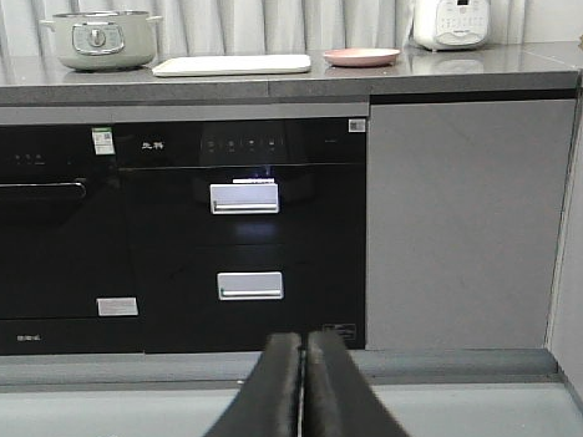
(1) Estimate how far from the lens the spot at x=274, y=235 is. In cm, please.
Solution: 152.9 centimeters or so.
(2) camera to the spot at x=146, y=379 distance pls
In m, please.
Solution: That's 1.706 meters.
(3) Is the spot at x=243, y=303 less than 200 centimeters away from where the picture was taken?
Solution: Yes.
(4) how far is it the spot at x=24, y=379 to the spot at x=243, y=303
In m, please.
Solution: Looks like 0.652 meters.
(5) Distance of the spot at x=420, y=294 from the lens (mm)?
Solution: Approximately 1573 millimeters.
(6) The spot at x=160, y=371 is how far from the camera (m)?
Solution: Close to 1.696 meters.
